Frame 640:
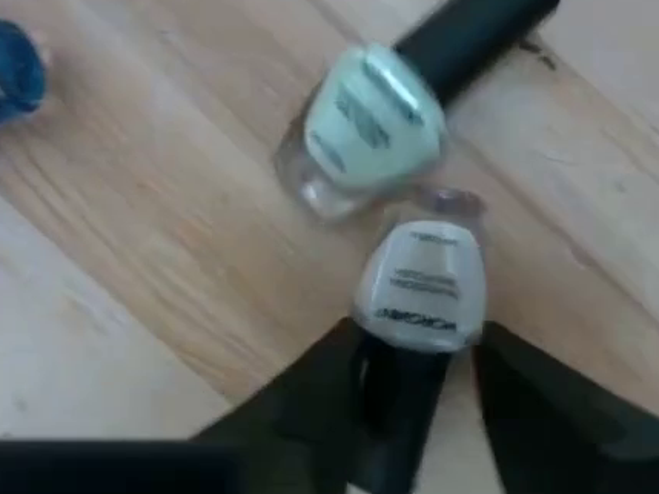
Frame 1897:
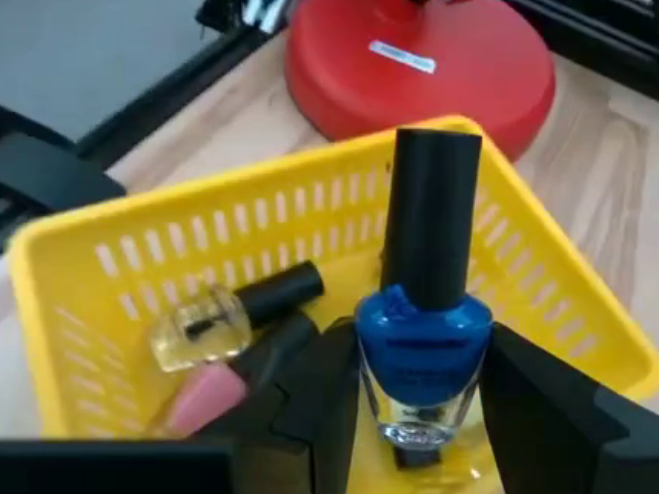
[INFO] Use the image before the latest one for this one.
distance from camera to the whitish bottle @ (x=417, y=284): 8.1 centimetres
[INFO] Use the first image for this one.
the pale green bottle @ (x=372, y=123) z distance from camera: 8.2 centimetres
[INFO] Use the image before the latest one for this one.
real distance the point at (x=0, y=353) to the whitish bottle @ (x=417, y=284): 9.1 centimetres
